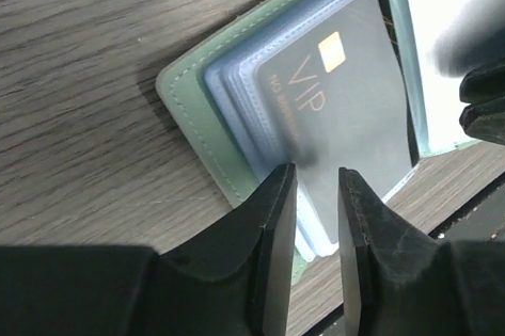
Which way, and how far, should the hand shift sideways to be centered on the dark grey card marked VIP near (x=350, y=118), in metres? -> Right by 0.013 meters
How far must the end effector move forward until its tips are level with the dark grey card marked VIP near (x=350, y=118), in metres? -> 0.020 meters
